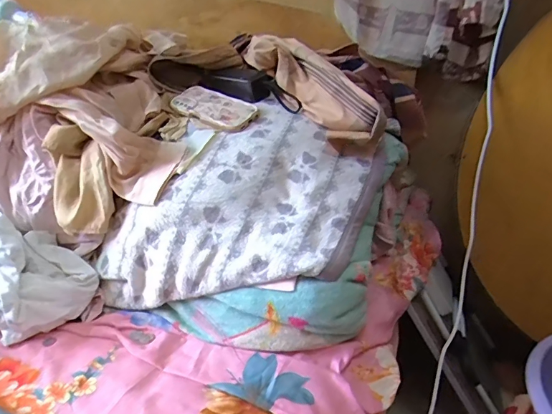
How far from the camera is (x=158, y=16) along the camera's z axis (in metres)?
1.18

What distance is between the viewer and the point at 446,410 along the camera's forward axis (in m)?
1.11

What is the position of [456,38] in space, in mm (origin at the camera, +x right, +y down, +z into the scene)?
(445, -417, 1028)

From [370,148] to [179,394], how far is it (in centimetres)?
49.8

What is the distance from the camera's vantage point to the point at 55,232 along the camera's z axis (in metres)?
0.73

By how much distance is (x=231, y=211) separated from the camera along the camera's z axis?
638 mm

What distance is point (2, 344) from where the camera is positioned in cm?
61.8

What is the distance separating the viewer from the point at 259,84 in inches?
32.26

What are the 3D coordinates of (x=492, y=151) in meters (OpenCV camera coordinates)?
(0.538, -0.138, 1.033)

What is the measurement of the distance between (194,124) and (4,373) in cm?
48.2

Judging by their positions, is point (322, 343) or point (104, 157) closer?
point (322, 343)

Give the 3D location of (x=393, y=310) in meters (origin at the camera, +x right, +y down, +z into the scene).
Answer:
(0.210, 0.184, 0.742)

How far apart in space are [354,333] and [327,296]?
0.09 m

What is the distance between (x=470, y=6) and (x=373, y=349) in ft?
2.70

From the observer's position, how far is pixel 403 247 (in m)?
0.89

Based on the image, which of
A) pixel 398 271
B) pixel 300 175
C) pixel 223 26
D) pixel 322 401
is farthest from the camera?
pixel 223 26

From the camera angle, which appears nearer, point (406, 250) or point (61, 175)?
point (61, 175)

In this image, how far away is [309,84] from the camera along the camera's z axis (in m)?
0.79

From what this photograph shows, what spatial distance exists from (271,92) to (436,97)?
21.98 inches

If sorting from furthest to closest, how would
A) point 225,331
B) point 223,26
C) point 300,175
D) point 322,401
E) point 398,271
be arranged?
point 223,26, point 398,271, point 300,175, point 225,331, point 322,401

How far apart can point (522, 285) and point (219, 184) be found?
75.5 centimetres

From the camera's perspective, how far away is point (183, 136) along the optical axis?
0.75 meters

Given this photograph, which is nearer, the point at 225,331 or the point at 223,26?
the point at 225,331
